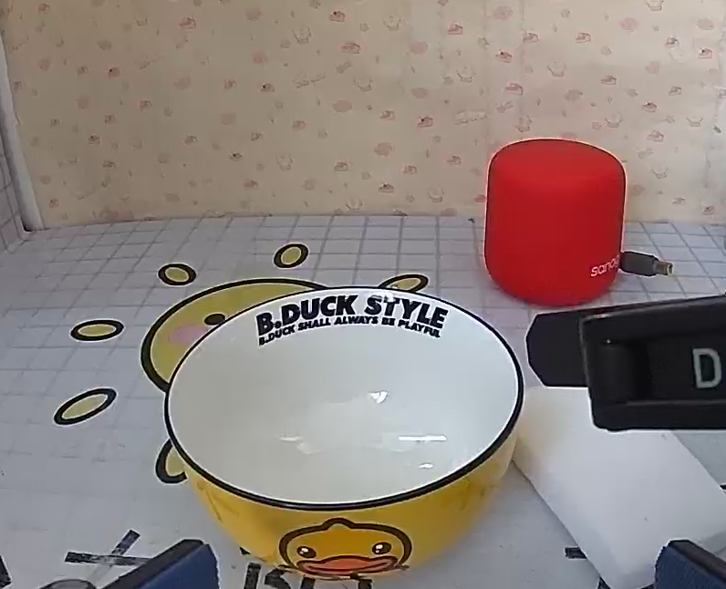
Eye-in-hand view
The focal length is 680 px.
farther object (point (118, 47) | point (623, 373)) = point (118, 47)
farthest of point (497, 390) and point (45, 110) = point (45, 110)
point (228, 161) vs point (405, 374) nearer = point (405, 374)
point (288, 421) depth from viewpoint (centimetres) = 25.6
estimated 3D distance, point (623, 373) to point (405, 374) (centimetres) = 16.1
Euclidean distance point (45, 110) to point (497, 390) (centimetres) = 41.2
